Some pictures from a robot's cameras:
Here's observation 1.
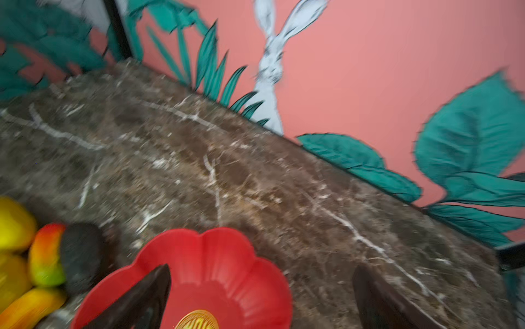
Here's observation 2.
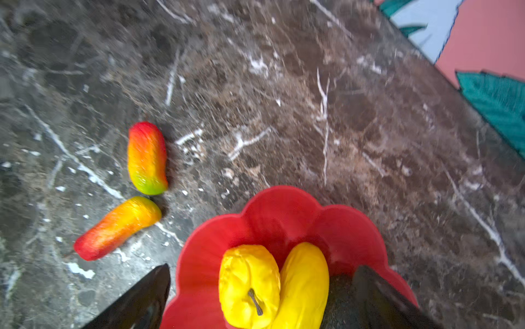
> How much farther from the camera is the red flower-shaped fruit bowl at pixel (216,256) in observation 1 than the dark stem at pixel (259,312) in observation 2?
12.4 cm.
